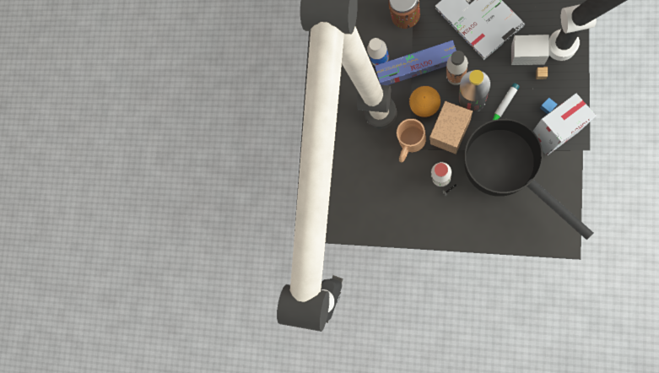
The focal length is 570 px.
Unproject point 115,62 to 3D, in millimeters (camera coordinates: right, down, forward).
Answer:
(-978, -568, 2601)

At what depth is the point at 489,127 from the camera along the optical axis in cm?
132.7

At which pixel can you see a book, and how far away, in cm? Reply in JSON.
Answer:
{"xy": [480, 18], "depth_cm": 139.7}

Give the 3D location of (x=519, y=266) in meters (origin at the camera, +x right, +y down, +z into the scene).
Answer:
(0.726, 0.305, 2.155)

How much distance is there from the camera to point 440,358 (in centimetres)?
217.2

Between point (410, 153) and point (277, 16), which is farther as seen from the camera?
point (277, 16)

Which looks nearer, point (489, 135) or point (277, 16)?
point (489, 135)

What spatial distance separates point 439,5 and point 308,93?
76.3cm

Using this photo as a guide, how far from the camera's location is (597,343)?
206.9cm

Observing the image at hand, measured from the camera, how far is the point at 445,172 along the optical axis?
1.256 m

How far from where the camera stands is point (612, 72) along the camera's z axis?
85.52 inches

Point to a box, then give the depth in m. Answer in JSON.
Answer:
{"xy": [451, 127], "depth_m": 1.305}

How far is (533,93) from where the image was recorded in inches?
53.77

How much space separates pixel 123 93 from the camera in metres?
2.574

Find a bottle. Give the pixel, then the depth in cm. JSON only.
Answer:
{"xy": [473, 90], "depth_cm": 124.2}

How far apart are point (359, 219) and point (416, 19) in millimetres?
520

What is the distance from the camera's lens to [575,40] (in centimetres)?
129.1

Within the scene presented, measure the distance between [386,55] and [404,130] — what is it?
19.1 centimetres

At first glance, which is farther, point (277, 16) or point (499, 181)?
point (277, 16)

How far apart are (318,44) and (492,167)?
724mm
